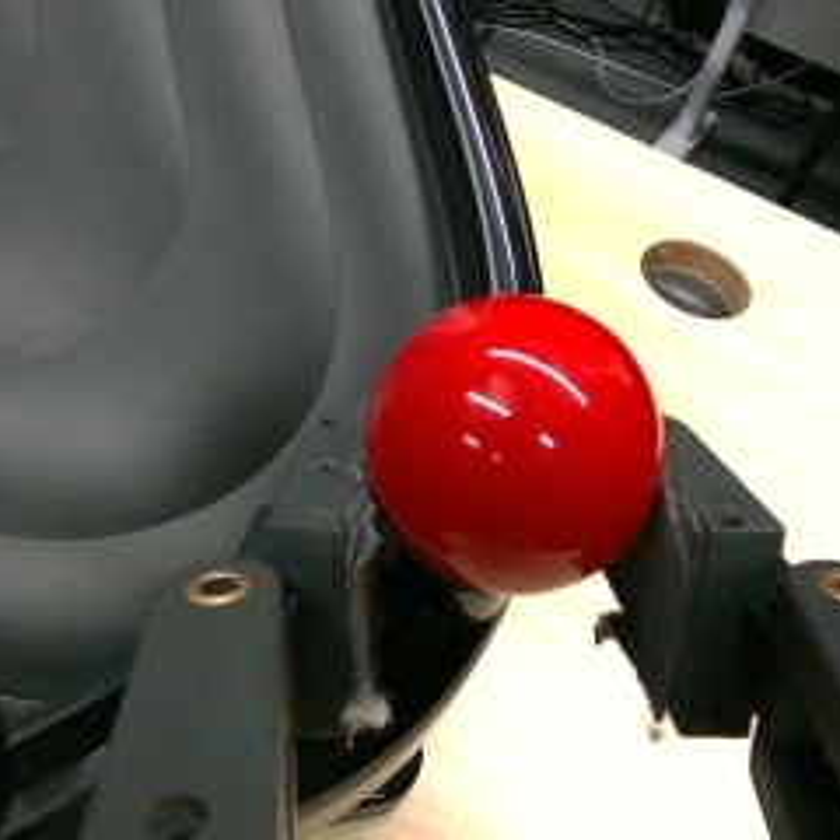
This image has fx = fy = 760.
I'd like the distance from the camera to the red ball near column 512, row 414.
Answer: Somewhere near 8.0cm.
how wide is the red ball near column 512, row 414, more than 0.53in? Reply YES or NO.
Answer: YES
